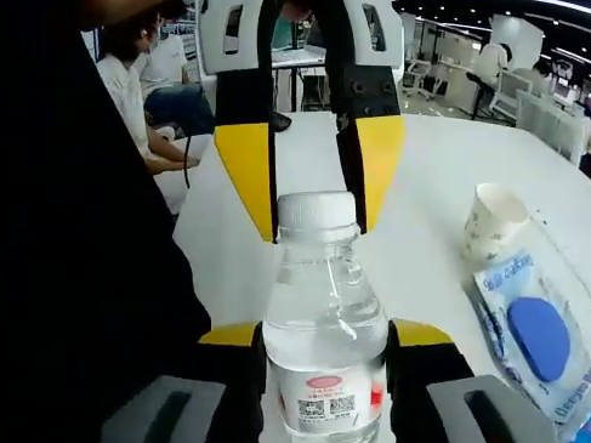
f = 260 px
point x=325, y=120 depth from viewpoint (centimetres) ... 63
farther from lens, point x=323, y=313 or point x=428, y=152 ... point x=428, y=152
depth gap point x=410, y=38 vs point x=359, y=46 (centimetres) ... 379
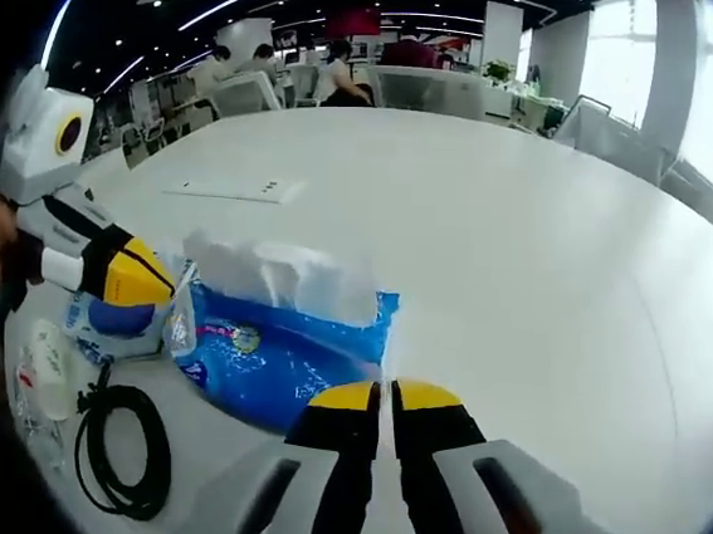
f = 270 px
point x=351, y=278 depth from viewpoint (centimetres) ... 13
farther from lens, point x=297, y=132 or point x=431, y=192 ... point x=297, y=132
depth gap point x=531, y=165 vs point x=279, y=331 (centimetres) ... 28
